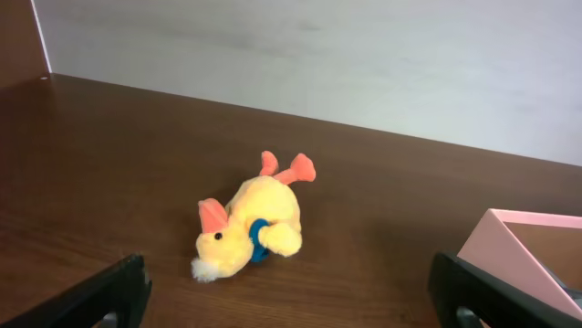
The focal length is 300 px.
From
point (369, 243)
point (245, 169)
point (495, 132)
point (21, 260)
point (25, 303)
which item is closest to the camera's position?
point (25, 303)

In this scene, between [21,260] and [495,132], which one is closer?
[21,260]

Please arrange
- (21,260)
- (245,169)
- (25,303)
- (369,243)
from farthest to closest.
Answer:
(245,169) > (369,243) > (21,260) > (25,303)

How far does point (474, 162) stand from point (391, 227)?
0.307 metres

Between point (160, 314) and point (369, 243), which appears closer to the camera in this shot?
point (160, 314)

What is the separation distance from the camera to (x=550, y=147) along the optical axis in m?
0.599

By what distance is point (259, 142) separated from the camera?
502mm

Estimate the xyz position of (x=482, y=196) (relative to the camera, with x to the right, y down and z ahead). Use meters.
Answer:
(0.297, 0.051, 0.456)

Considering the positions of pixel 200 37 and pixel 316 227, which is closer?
pixel 316 227

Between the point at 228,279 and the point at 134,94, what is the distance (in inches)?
19.02

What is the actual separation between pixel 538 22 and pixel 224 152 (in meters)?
0.570

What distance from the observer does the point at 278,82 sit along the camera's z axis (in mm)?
595

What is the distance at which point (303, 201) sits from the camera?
384 millimetres

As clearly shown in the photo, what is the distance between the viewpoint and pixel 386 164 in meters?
0.500

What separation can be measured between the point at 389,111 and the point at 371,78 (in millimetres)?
78

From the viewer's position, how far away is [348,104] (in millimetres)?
602

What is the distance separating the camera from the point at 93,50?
610 millimetres

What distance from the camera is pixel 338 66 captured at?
1.864ft

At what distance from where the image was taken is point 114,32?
587 millimetres

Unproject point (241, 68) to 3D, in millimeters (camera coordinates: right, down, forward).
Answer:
(-99, -191, 590)

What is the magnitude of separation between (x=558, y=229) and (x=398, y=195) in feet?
0.632

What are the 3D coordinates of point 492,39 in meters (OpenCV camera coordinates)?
(0.356, -0.219, 0.517)

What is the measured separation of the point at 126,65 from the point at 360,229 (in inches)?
22.66
